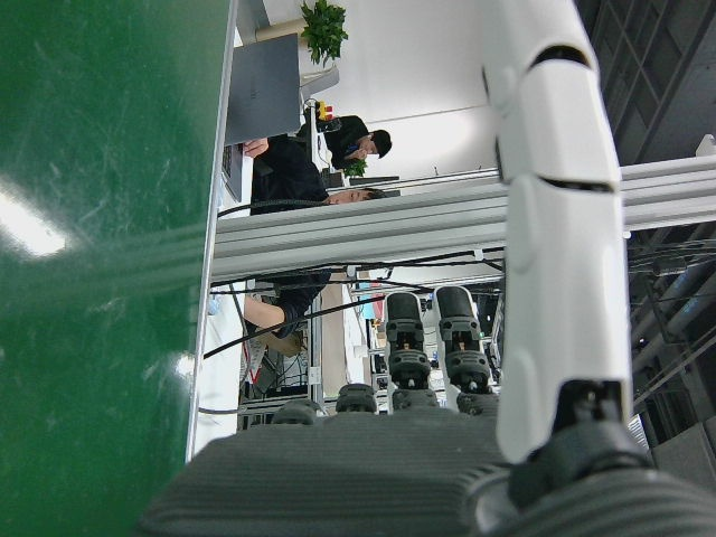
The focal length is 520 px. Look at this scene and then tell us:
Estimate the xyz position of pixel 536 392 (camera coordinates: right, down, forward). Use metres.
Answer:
(0.023, 0.016, 0.068)

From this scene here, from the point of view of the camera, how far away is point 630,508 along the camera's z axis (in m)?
0.06

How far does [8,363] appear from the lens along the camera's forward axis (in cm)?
17.0

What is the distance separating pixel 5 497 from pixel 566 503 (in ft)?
0.58

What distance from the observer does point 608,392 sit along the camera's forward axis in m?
0.07

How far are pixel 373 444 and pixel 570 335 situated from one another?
0.04 metres

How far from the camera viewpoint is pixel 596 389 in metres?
0.07

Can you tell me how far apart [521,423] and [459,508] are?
0.61 inches

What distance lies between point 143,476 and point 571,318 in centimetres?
24.0

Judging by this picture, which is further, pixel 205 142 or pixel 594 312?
pixel 205 142

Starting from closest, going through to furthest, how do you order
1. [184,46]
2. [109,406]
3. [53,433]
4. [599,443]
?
[599,443] → [53,433] → [109,406] → [184,46]

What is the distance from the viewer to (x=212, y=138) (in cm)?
40.4

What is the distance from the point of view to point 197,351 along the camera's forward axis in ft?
1.07

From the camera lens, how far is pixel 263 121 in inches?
46.49

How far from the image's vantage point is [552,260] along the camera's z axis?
0.226 ft

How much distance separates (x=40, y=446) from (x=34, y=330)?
0.04 meters

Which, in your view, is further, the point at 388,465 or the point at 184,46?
the point at 184,46

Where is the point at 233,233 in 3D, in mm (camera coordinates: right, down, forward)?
(-133, -41, 546)

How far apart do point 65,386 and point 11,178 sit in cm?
7.9

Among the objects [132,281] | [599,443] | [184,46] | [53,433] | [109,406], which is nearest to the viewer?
[599,443]

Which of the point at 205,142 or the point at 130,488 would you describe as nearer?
the point at 130,488

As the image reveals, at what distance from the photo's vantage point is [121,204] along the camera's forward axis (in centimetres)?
25.3

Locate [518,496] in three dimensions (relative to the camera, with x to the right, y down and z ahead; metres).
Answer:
(0.022, 0.031, 0.072)
